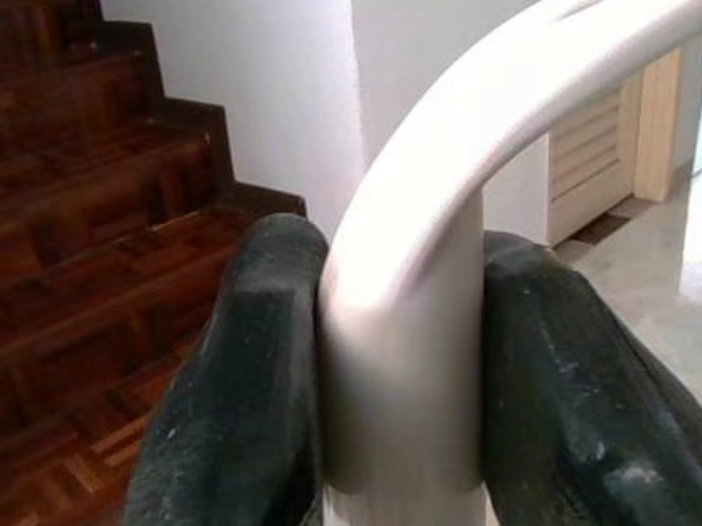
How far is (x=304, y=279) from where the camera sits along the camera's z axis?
0.07m

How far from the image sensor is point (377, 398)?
0.07 m

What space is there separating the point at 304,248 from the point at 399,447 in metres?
0.03

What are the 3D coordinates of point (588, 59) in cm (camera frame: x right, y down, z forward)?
(2.1, -1.9, 6.3)

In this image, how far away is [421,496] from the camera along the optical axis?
83 millimetres

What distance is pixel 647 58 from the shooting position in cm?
6.5

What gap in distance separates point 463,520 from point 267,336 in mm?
44

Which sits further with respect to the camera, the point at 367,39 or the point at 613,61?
the point at 367,39

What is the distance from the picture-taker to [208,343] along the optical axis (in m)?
0.06

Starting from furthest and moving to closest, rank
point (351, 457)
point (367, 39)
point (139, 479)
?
point (367, 39) → point (351, 457) → point (139, 479)

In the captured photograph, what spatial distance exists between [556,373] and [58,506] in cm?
101.7

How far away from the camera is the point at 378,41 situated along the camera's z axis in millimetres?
1083

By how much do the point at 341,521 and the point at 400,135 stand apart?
0.05 meters

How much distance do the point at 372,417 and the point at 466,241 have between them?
0.073 ft

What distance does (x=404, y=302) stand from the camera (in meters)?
0.07

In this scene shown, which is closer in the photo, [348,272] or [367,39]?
[348,272]

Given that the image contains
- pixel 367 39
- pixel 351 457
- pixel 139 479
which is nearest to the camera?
pixel 139 479

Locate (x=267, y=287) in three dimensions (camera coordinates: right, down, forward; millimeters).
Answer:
(-8, 2, 67)

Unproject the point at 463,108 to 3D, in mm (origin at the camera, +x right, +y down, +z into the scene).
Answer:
(10, -14, 65)

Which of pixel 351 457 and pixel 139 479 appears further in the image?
pixel 351 457

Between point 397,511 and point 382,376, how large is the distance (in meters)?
0.02

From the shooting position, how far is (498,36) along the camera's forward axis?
0.07m

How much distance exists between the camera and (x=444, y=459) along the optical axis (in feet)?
0.26
